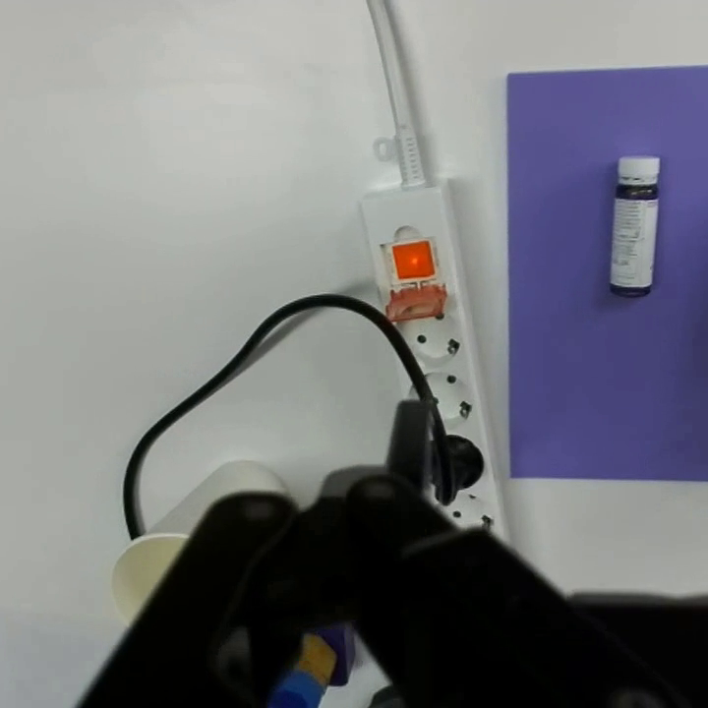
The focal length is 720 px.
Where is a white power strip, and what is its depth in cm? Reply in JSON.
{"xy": [405, 214], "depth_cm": 39.8}
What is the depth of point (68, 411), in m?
0.506
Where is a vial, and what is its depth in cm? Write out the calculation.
Location: (637, 168)
Edge pixels: (630, 296), (640, 156)
Size in the image = √((640 − 630)² + (296 − 156)²) = 140 px
True size ≈ 7.9 cm
Distance = focal length × true size / size in the image = 720 × 7.9 / 140 = 40.6 cm
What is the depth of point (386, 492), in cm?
11.8
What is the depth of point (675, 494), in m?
0.492
